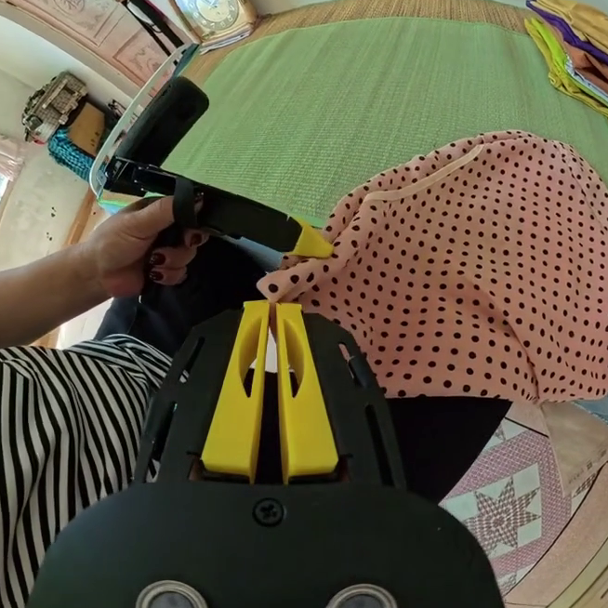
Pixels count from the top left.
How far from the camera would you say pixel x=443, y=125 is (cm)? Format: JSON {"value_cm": 28.3}
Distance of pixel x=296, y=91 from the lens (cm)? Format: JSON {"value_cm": 42.0}
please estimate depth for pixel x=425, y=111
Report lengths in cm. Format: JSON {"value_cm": 30.1}
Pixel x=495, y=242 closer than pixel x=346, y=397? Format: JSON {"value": false}
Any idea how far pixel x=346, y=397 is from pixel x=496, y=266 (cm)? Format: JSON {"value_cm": 22.3}
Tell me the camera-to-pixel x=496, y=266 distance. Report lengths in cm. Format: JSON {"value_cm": 20.8}
